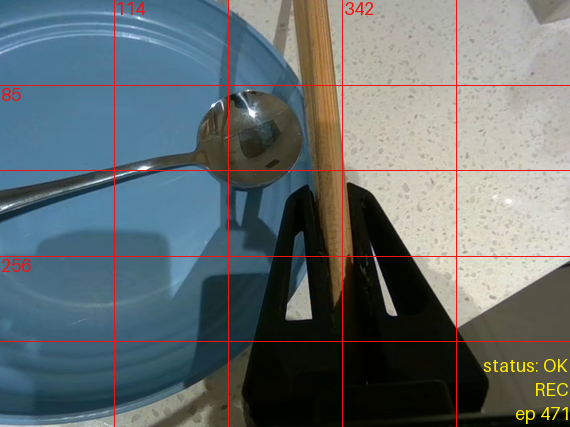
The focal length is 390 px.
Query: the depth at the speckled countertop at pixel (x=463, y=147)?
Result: approximately 23.7 cm
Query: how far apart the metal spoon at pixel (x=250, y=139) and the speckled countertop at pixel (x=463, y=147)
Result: approximately 13.6 cm
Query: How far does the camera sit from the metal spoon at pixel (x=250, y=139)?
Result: approximately 19.6 cm
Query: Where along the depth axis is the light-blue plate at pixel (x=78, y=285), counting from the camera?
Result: approximately 17.9 cm
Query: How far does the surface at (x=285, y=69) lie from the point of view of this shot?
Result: approximately 20.1 cm
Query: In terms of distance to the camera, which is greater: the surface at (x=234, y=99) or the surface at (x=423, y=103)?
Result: the surface at (x=423, y=103)
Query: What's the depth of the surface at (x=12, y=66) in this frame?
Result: approximately 19.3 cm
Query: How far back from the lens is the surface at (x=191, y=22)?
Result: approximately 21.1 cm
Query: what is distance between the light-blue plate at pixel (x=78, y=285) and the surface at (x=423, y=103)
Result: approximately 21.9 cm
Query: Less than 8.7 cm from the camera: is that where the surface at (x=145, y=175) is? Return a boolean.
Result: false
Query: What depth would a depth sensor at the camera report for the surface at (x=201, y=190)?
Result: approximately 19.9 cm
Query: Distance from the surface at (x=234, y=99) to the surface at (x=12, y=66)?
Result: approximately 10.6 cm
